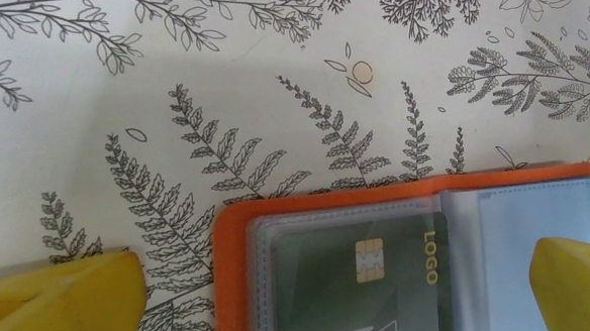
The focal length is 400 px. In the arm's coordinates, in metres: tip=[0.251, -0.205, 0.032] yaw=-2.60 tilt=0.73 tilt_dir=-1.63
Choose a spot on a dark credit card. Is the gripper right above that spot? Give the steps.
Dark credit card: at (354, 299)
Going straight down, the gripper lands at: (312, 251)
Error right in the picture ≈ 0.013 m
Error up in the picture ≈ -0.015 m
Picture right, in the arm's axes = (cos(yaw), sin(yaw)) = (cos(-2.60), sin(-2.60)) = (-0.857, -0.516)
Picture up, in the arm's axes = (-sin(yaw), cos(yaw)) = (0.516, -0.857)
Move = error right × picture right + error up × picture up = 0.013 × (-0.857, -0.516) + (-0.015) × (0.516, -0.857) = (-0.019, 0.006) m
New position = tip + move = (0.251, -0.205) + (-0.019, 0.006) = (0.232, -0.199) m
Distance to move = √((-0.019)² + 0.006²) = 0.01992 m
Lined up (within 0.02 m)? 0.01992 < 0.02, so yes
